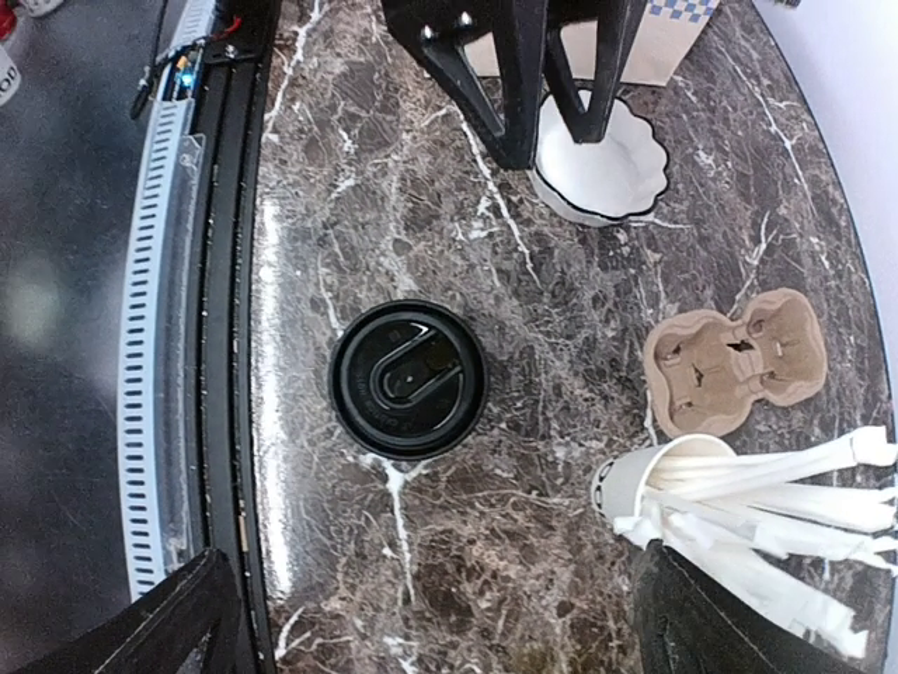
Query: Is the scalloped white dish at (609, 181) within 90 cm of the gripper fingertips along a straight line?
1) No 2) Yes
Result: 2
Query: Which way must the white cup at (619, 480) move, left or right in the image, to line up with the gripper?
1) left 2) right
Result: 1
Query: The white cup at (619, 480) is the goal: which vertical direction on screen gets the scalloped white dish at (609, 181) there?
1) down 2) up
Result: 1
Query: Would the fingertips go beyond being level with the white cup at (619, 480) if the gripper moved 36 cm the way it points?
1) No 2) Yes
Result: 2
